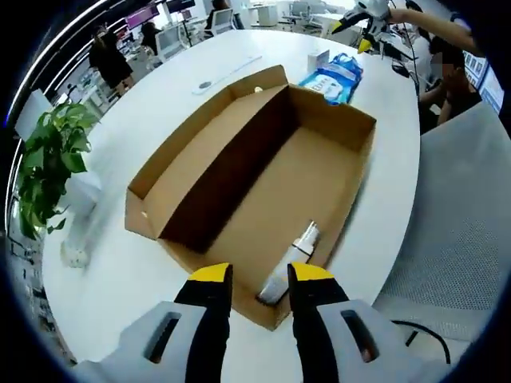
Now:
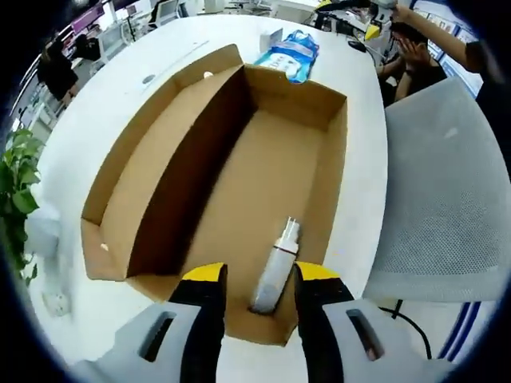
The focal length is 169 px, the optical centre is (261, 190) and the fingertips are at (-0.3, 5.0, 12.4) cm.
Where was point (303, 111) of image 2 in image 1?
[339, 131]
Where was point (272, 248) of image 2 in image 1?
[290, 246]
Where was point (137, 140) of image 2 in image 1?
[189, 138]
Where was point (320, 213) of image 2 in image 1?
[337, 219]
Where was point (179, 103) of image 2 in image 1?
[230, 111]
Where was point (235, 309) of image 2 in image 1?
[245, 296]
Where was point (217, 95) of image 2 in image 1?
[262, 110]
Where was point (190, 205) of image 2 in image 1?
[227, 199]
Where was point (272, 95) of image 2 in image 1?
[314, 114]
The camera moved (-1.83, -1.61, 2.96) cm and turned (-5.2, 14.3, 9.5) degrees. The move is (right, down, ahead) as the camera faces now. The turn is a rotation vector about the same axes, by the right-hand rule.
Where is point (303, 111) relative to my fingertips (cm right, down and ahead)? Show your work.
In image 1: (339, 131)
Lens distortion: too large to triangulate
Depth by eye ≈ 23.7 cm
Right of the camera ≈ 6.6 cm
Down from the camera ≈ -12.3 cm
From the fingertips = (right, down, depth) − fingertips = (6.6, -12.3, 23.7) − (-0.3, 5.0, 12.4) = (6.9, -17.3, 11.3) cm
Between the fingers? no
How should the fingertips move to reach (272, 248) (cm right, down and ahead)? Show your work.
In image 1: (290, 246)
Lens distortion: small
With the camera's turn undone = (290, 246) rotated by (5.2, -14.3, -9.5) degrees = (255, 227)
Shift in y = 227 − 248 = -21 px
Pixels from centre = 227 − 190 = 37 px
Depth = (focal length × move down − pixels from centre × move ahead) ÷ shift = (169 × (-1.61) − 37 × 2.96) ÷ (-21) = (-272.09 − 109.52) ÷ (-21) = -381.61 ÷ (-21) = 18.2 cm
Right of the camera ≈ 1.2 cm
Down from the camera ≈ 6.6 cm
From the fingertips = (right, down, depth) − fingertips = (1.2, 6.6, 18.2) − (-0.3, 5.0, 12.4) = (1.5, 1.6, 5.8) cm
Between the fingers? no
